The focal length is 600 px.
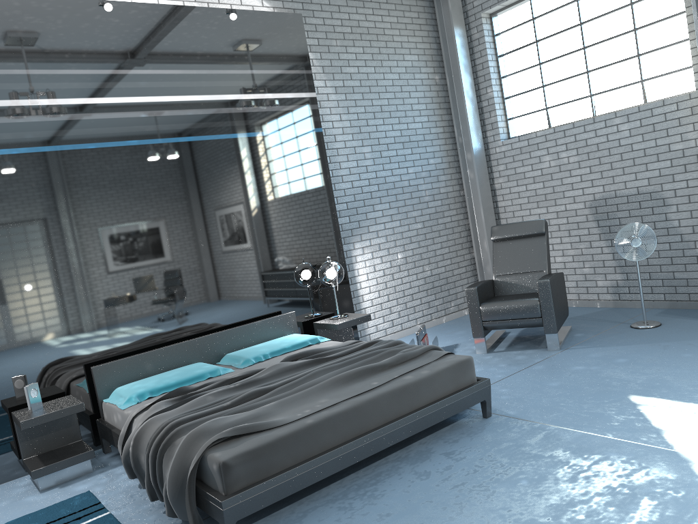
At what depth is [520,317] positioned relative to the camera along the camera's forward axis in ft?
17.4

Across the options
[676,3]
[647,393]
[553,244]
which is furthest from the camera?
[553,244]

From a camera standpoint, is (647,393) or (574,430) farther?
(647,393)

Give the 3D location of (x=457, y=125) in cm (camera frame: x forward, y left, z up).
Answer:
(733, -132, 165)

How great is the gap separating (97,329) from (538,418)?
3329 millimetres

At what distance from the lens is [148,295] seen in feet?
16.4

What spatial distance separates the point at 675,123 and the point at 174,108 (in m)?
4.55

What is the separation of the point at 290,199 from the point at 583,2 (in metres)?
3.69

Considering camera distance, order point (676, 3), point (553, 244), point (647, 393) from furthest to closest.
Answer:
point (553, 244) → point (676, 3) → point (647, 393)

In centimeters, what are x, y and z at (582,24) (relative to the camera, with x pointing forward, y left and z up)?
(634, -245, 248)

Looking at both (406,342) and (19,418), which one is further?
(406,342)

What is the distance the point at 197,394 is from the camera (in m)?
3.95

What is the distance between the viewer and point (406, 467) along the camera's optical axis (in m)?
3.41

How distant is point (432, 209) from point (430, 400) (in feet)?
12.6

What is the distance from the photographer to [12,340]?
4.39 meters

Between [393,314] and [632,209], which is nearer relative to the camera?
[632,209]

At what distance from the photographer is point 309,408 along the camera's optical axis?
11.1ft

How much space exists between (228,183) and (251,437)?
2913 millimetres

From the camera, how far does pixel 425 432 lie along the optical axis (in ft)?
12.7

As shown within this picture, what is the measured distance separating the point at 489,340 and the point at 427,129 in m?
2.71

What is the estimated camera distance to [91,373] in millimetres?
4699

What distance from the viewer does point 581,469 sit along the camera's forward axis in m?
3.04

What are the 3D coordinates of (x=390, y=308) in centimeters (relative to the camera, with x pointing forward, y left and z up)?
(672, -47, -51)
